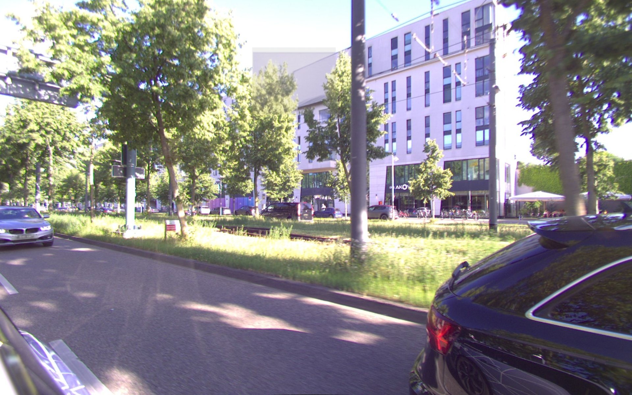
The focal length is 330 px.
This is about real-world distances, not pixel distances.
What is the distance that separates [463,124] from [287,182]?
22.2 meters

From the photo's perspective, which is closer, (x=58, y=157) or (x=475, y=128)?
(x=58, y=157)

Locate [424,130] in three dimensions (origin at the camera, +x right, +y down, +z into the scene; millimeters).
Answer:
(14680, -8281, 42555)

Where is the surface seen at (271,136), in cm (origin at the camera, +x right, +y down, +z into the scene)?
(-311, -451, 2557)

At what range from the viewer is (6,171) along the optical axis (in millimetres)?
38174

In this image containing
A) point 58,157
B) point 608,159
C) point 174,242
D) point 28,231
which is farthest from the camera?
point 58,157

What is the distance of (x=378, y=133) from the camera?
17.6m

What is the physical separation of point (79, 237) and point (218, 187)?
43.1 m

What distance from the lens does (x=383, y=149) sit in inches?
712

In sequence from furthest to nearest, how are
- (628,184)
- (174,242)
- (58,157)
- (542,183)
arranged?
(542,183) → (628,184) → (58,157) → (174,242)

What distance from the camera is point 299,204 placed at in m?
56.9

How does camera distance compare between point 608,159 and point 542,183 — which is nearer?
point 608,159

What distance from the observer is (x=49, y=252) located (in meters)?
11.0

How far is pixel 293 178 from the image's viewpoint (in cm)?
4087

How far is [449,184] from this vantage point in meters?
27.1

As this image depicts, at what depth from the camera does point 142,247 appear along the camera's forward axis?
10083mm

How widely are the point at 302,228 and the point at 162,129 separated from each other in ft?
33.1

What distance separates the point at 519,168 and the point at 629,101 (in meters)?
37.7

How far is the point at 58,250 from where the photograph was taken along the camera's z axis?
1140 centimetres

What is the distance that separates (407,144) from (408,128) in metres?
2.05

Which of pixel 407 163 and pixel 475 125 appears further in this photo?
pixel 407 163

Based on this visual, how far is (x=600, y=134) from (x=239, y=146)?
23.0m

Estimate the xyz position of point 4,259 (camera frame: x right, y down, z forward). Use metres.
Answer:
(-8.87, 1.76, 9.50)
